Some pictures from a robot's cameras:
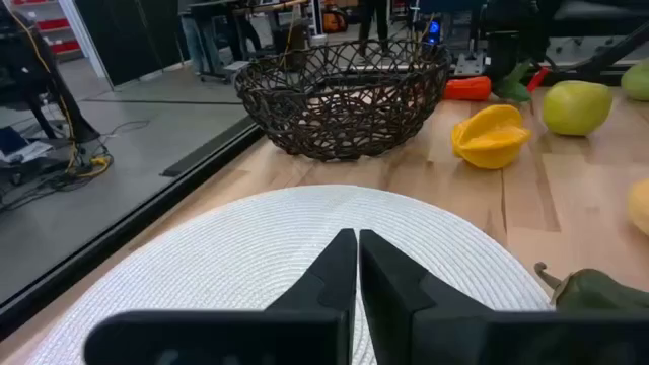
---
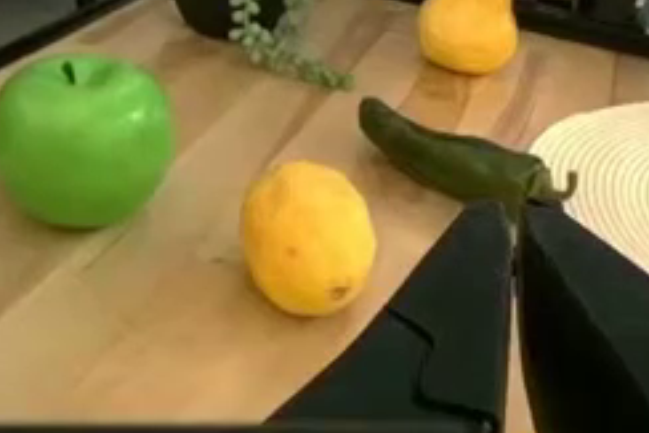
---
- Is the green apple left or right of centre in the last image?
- Left.
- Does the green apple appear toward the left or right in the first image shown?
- Right.
